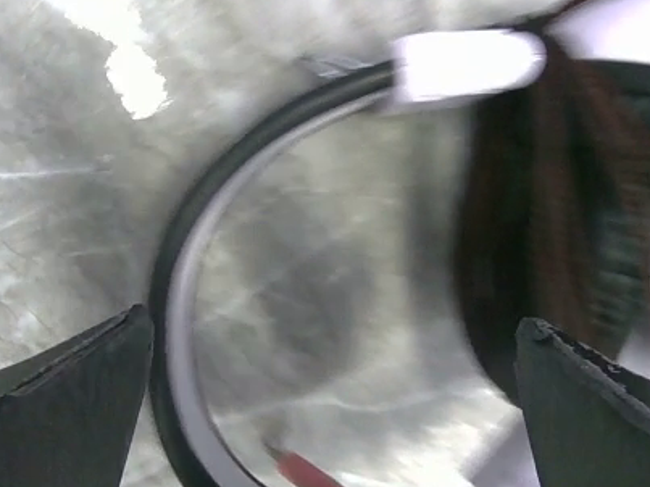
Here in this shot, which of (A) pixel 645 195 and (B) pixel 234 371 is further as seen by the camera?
(B) pixel 234 371

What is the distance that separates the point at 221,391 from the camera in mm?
217

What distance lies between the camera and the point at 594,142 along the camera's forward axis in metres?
0.158

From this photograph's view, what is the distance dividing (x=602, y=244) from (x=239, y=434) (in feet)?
0.453

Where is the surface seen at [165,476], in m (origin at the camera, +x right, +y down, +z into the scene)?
(-0.054, 0.080, 0.217)

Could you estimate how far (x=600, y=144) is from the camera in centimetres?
15.7

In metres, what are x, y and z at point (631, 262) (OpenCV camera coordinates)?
(0.077, 0.005, 0.154)

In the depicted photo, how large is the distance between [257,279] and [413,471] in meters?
0.112

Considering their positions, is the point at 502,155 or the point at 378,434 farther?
the point at 378,434

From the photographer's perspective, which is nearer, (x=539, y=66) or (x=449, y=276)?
(x=539, y=66)

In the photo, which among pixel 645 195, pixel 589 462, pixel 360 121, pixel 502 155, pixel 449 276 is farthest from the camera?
pixel 449 276

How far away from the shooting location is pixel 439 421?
25.6 centimetres

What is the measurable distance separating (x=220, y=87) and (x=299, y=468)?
0.132 m

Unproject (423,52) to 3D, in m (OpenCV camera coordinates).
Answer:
(0.026, -0.050, 0.164)

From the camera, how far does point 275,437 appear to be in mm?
229

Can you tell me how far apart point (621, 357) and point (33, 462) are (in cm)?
13.6

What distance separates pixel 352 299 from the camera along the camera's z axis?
0.744ft

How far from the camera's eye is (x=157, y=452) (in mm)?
213

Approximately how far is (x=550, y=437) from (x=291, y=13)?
0.142 m

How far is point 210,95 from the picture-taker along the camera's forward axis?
0.191 metres

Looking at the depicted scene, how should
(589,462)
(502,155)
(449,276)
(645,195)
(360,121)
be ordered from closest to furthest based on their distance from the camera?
(589,462)
(645,195)
(502,155)
(360,121)
(449,276)

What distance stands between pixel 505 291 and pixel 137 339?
10.6 centimetres

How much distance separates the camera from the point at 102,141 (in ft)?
0.603
